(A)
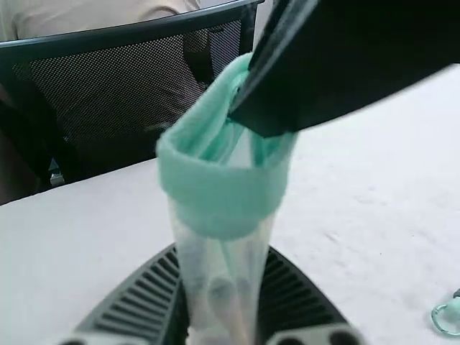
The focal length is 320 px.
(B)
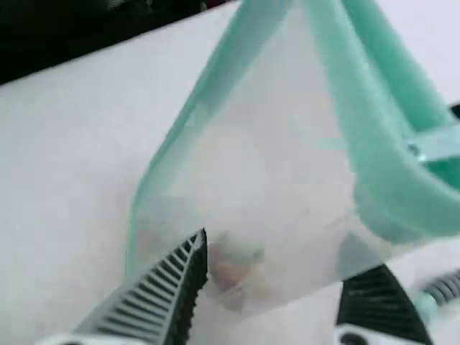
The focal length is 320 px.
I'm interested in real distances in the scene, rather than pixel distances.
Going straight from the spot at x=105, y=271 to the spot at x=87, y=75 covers 21.9 centimeters.
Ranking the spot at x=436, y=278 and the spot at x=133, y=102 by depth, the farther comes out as the spot at x=133, y=102.
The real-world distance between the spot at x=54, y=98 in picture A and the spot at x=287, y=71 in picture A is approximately 59.9 centimeters.
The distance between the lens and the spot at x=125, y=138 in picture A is 65.8 centimeters.
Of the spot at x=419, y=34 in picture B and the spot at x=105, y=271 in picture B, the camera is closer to the spot at x=105, y=271 in picture B.
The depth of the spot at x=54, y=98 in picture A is 56.1 centimeters.
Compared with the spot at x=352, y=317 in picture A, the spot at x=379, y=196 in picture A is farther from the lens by 10.7 centimeters.
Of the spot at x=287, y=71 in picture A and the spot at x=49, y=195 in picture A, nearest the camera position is the spot at x=287, y=71 in picture A.
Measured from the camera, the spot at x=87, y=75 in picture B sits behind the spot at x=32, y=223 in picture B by 8.5 centimeters.
